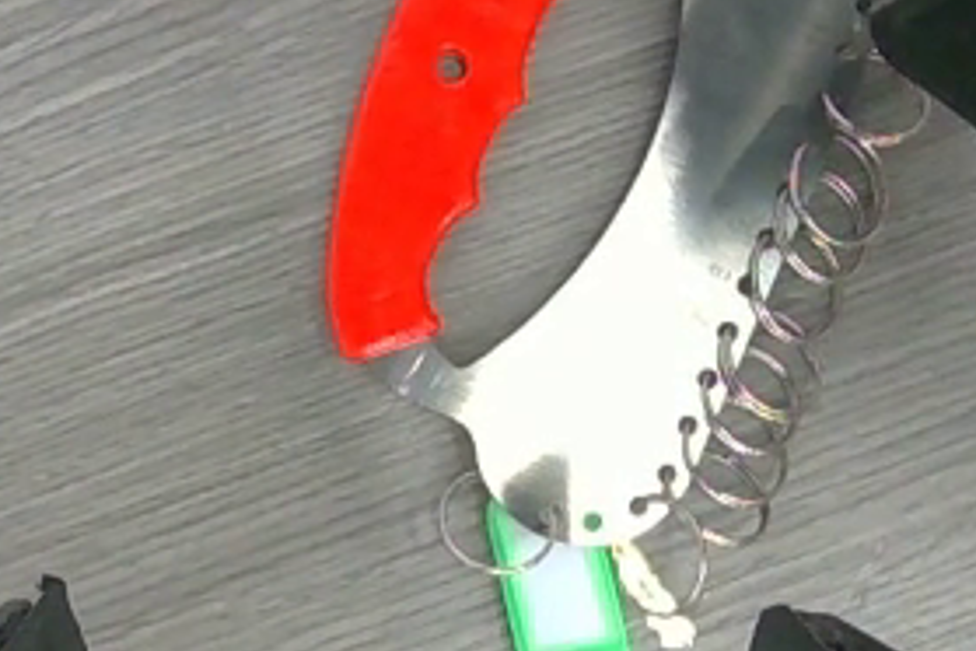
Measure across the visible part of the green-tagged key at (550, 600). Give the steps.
Physical size ≈ 2.2 cm
Endpoints: (509, 610), (618, 584)
Apparent size = √((618 - 509)² + (610 - 584)²) = 112 px
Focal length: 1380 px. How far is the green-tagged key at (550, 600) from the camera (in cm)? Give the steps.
Depth = focal length × physical size / apparent size = 1380 × 2.2 / 112 = 27.1 cm
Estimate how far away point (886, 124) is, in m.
0.28
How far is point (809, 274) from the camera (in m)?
0.28
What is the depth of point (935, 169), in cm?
27.9
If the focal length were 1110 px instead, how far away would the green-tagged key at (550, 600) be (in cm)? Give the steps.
Depth = focal length × physical size / apparent size = 1110 × 2.2 / 112 = 21.8 cm
